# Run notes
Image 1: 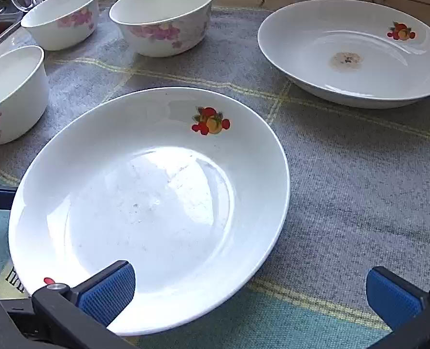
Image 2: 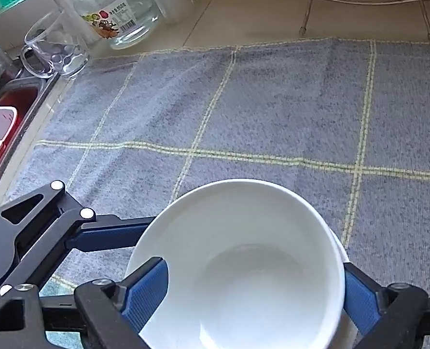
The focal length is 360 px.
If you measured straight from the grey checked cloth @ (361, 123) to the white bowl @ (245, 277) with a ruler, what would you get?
7.7 in.
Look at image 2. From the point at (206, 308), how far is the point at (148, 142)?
9.4 in.
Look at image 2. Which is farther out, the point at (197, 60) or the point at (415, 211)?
The point at (197, 60).
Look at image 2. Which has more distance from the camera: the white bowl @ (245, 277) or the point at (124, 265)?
The point at (124, 265).
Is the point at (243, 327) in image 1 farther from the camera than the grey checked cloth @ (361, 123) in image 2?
No.
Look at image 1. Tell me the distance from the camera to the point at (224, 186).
9.3 in.
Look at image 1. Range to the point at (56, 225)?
9.0 in.
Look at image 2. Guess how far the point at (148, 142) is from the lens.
14.6 in.
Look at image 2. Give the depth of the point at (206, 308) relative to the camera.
6.4 in.
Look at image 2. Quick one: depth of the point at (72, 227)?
6.9 in.
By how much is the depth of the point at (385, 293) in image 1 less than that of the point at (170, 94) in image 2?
11.4 in.
